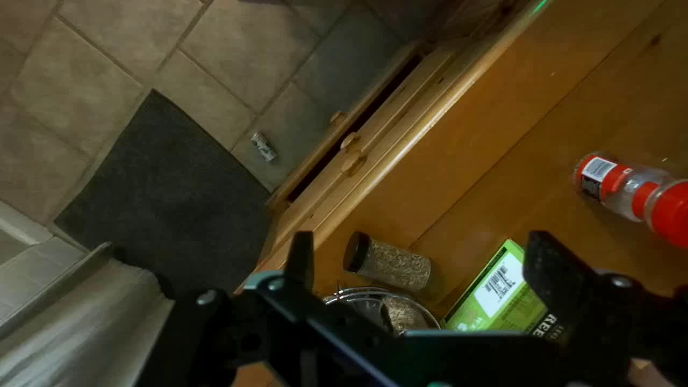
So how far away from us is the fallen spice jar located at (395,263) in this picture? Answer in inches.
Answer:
~16.6 inches
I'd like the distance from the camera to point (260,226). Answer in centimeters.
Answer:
~141.4 centimeters
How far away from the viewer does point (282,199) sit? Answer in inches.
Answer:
~48.6 inches
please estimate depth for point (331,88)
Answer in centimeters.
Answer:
~127.3 centimeters
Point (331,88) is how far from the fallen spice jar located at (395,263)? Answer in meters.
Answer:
~0.954 meters
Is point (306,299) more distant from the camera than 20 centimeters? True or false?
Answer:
false
